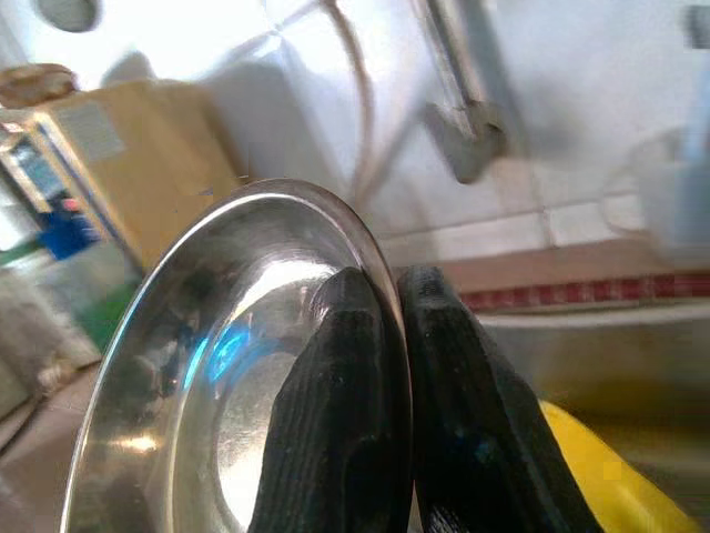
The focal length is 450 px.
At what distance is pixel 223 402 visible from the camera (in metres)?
0.177

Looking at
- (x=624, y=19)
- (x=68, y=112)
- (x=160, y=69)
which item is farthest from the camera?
(x=160, y=69)

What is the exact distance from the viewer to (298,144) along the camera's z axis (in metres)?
0.480

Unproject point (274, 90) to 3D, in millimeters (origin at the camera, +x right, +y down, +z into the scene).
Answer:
(-82, -178, 463)

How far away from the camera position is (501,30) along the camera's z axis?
0.328 meters

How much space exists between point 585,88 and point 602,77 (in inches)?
0.50

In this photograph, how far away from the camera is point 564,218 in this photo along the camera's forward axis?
0.375 m

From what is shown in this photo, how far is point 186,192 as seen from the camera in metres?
0.443

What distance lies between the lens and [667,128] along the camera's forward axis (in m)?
0.306

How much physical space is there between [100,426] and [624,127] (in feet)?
1.195

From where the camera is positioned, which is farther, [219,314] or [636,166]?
[636,166]

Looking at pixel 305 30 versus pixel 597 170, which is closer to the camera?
pixel 597 170

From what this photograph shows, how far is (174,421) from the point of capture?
186mm

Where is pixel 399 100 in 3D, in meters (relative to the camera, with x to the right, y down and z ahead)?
(0.040, -0.142, 0.393)

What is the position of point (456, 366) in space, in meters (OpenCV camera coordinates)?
(0.015, 0.015, 0.065)

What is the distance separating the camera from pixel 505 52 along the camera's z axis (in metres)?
0.334

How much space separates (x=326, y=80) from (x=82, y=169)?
0.228m

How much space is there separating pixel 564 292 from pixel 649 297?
0.056 m

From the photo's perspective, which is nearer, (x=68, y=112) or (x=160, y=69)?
(x=68, y=112)

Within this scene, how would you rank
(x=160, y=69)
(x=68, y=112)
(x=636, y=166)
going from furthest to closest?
(x=160, y=69) > (x=68, y=112) > (x=636, y=166)

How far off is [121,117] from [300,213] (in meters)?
0.348

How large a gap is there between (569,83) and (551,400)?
242 millimetres

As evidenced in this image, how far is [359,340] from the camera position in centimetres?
6.9
